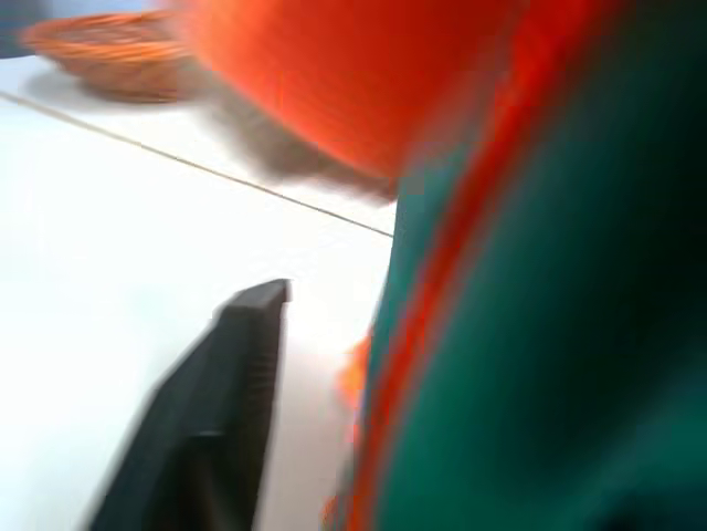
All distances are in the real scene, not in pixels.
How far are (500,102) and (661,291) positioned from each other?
3.2cm

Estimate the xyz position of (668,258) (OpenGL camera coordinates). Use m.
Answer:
(0.038, 0.001, -0.051)

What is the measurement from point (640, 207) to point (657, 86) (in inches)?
0.52

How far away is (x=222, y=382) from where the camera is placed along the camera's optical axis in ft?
0.215

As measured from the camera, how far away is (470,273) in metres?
0.065

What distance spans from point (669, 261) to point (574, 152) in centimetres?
1.7

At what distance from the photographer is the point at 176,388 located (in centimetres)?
6.9

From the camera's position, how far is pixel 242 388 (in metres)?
0.065

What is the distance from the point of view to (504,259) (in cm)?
6.0

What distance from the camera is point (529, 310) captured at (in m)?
0.059

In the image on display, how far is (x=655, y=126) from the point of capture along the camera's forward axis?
0.047m

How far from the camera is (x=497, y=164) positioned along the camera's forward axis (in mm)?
61

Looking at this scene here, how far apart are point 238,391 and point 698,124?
0.066 metres

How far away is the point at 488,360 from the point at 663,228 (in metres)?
0.027

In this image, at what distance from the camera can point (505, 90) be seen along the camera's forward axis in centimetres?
6.0

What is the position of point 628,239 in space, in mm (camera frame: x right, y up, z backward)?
(34, 3, -52)

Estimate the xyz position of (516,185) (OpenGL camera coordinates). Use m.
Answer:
(0.023, 0.011, -0.059)
